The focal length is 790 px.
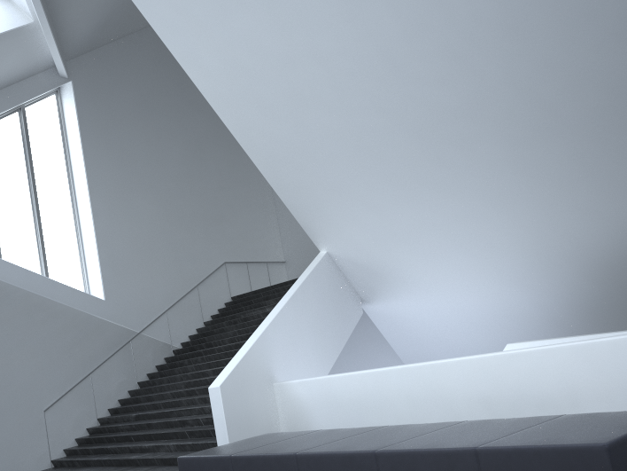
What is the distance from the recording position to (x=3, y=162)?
1892 centimetres

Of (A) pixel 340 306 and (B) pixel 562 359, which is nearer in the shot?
(B) pixel 562 359

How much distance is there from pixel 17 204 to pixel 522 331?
1219cm

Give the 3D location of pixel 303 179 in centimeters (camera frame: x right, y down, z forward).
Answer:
(-21, -111, 1571)

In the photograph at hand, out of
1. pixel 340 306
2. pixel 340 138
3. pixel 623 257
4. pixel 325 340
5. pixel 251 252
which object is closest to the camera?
pixel 623 257

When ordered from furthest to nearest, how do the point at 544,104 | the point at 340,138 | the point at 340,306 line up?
the point at 340,306
the point at 340,138
the point at 544,104

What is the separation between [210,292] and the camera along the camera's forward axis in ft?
77.0

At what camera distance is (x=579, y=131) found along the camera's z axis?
425 inches

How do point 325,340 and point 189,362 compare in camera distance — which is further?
point 189,362

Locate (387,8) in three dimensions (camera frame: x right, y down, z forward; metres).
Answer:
(0.98, -3.01, 10.54)

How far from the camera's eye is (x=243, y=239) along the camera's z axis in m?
25.5

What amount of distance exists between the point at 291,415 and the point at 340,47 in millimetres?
6434

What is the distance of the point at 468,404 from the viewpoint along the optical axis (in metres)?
11.1

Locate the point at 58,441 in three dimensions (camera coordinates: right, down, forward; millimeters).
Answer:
(-5820, 4680, 17658)

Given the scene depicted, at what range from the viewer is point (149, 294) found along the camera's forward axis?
69.7 feet

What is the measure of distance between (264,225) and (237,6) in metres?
15.0

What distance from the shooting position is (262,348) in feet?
46.6

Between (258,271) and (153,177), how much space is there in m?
5.15

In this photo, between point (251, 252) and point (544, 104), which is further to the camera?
point (251, 252)

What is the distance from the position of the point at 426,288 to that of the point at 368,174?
157 inches

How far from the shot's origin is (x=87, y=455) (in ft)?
55.7

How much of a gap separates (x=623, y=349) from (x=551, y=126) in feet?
10.8

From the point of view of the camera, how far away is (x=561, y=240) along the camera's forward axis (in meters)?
13.2
